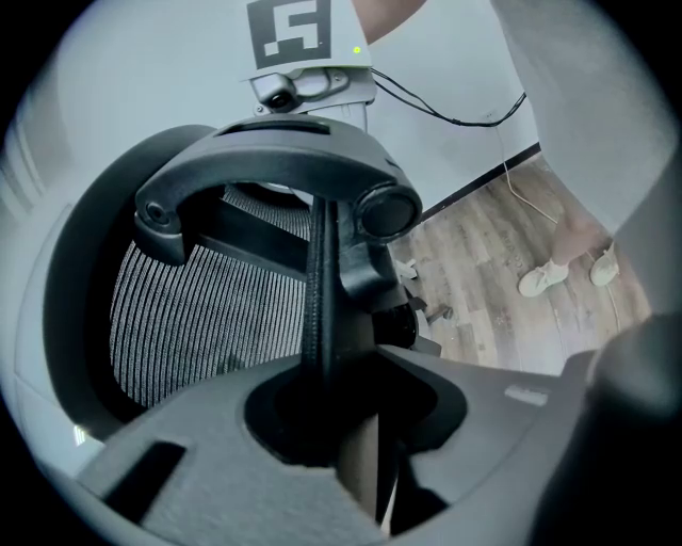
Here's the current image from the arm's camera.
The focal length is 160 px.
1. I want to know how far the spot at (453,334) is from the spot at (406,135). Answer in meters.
My estimate is 1.102 m.
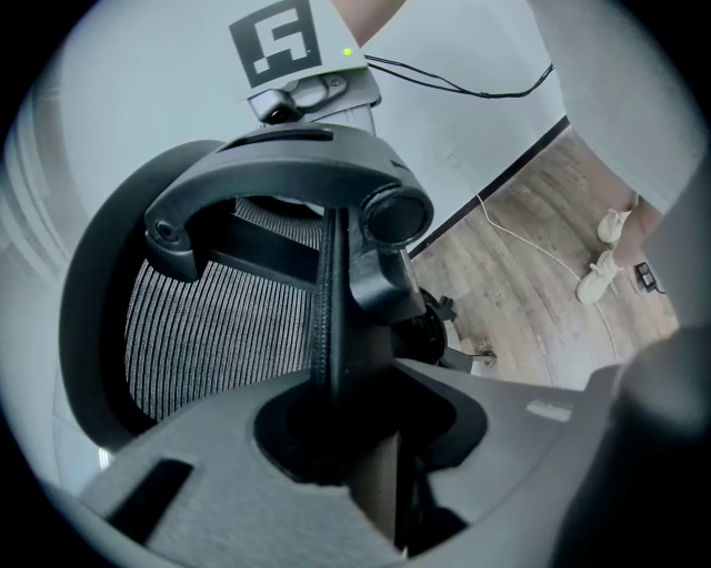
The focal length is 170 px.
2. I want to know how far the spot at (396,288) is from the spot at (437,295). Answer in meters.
My estimate is 1.151 m.
